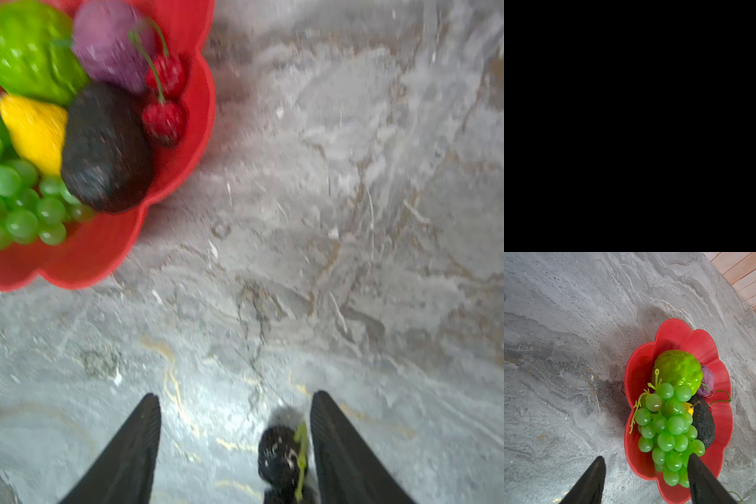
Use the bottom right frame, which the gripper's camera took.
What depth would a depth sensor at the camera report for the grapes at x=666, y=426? 156 mm.
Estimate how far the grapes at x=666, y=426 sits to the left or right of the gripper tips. Right 24 mm.
